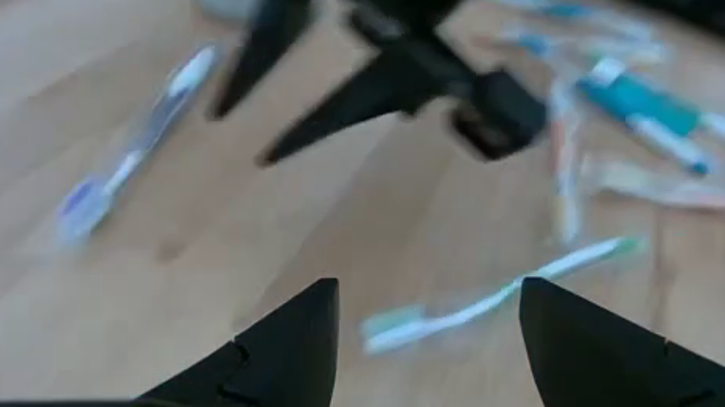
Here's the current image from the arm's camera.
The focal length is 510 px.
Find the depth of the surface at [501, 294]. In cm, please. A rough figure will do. 27 cm
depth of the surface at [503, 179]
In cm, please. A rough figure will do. 33 cm
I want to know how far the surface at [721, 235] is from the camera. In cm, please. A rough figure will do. 33 cm
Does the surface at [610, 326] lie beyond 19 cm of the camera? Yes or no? no
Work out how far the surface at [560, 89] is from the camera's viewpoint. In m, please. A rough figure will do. 0.41 m
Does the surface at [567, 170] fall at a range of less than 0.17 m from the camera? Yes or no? no
